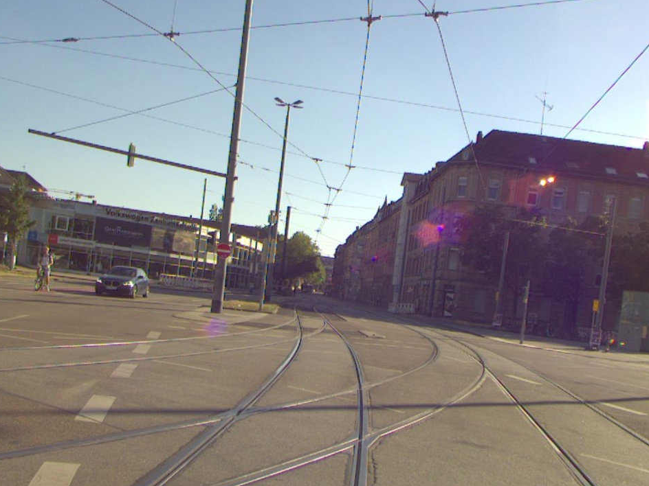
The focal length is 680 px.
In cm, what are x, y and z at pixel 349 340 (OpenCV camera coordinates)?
(82, 307, 2211)

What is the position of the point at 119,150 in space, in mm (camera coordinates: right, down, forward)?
(-8175, -3509, 26950)

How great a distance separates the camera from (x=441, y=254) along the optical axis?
70303 millimetres

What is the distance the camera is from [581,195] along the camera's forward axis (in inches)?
2731

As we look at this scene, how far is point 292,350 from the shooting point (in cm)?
1589

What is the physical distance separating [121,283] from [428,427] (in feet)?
81.9

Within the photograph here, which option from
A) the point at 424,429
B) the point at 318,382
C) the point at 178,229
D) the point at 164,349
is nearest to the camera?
the point at 424,429

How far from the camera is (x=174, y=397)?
26.0 ft

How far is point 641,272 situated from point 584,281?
9.17 meters

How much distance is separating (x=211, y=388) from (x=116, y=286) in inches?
904

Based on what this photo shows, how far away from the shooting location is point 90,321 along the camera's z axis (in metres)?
16.1

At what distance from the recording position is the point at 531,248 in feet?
190

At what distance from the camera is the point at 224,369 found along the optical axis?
36.0 feet

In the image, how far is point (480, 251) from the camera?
58.7 metres

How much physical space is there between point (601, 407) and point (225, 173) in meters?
18.0

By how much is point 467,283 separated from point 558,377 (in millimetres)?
50659

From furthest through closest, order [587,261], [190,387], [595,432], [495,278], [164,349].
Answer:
[587,261] → [495,278] → [164,349] → [595,432] → [190,387]

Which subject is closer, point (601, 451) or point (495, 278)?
point (601, 451)

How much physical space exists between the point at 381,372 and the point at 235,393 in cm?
534

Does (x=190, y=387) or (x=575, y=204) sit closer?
(x=190, y=387)

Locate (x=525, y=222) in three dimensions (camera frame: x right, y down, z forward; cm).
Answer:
(1697, -158, 5844)

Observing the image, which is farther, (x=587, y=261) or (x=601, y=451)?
(x=587, y=261)

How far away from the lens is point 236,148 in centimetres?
2713
